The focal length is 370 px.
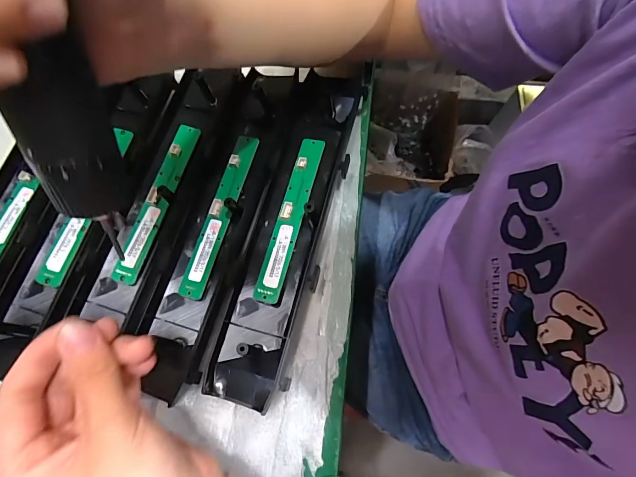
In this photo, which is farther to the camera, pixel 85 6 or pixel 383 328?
pixel 383 328

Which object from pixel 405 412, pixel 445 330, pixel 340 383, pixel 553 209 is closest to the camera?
pixel 553 209

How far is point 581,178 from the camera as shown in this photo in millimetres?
212

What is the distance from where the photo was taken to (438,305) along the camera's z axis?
37.5 centimetres

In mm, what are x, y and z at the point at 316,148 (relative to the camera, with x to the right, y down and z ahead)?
(-3, -75, 304)

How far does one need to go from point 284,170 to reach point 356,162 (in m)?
0.063

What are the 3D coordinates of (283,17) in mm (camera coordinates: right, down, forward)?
(-21, -131, 216)

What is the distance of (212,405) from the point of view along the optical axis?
0.807 ft

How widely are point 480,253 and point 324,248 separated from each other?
0.126m

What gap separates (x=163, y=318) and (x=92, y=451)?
120 mm

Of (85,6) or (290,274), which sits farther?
(290,274)

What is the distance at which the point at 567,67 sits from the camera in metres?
0.227

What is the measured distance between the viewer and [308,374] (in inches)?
10.23

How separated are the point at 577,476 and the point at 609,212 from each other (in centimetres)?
15.6

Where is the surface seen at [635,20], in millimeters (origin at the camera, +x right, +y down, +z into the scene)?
(151, -104, 188)

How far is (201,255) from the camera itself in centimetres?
27.0

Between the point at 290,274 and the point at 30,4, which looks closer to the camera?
the point at 30,4

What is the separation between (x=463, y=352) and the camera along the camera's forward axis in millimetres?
334

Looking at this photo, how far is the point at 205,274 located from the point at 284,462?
0.455 feet

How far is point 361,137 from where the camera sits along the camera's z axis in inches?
12.91

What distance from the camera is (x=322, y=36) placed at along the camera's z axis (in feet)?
0.822

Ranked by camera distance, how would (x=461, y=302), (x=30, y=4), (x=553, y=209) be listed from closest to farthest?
(x=30, y=4)
(x=553, y=209)
(x=461, y=302)

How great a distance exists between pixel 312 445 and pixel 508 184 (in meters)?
0.227
